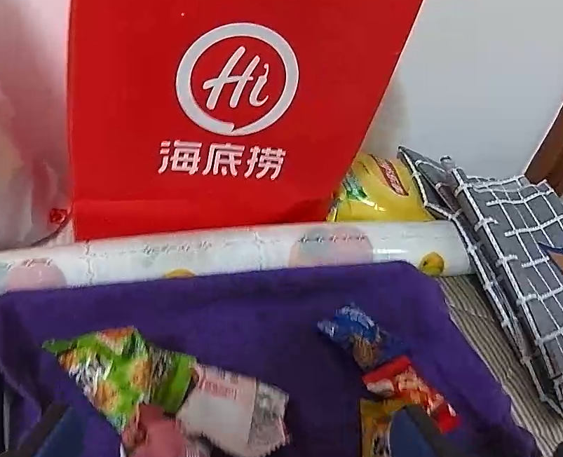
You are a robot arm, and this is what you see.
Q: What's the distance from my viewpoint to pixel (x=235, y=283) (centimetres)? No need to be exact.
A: 30 centimetres
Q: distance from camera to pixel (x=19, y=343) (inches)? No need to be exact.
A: 9 inches
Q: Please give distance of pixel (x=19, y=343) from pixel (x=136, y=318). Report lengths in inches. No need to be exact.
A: 3 inches
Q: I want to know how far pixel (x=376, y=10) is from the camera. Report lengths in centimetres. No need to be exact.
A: 27 centimetres
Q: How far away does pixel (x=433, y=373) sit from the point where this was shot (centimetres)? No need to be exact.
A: 31 centimetres
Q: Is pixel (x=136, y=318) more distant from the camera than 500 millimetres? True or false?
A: false
